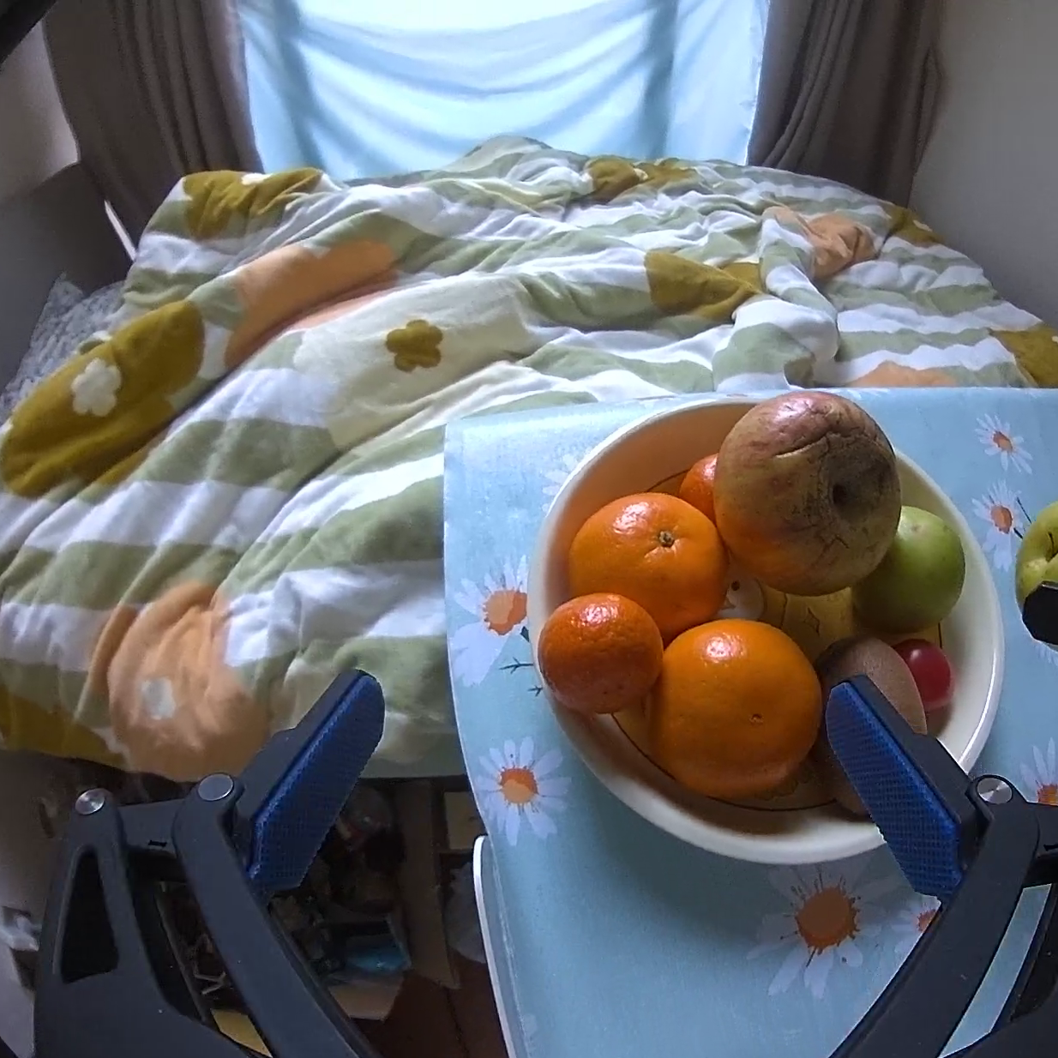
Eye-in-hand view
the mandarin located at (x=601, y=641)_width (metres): 0.037
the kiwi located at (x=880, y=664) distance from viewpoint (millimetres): 158
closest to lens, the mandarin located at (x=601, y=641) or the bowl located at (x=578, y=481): mandarin
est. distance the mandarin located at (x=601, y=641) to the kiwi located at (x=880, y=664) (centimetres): 9.6
